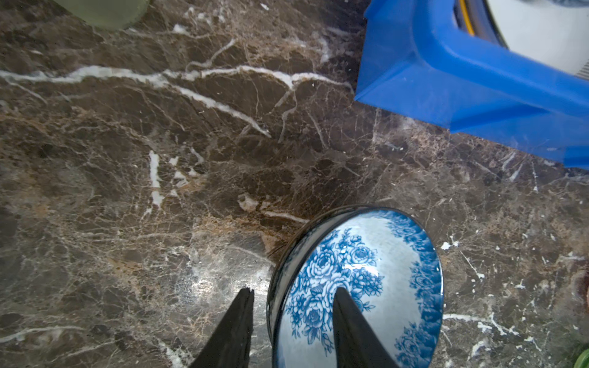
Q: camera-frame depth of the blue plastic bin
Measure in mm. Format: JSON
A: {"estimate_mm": 110}
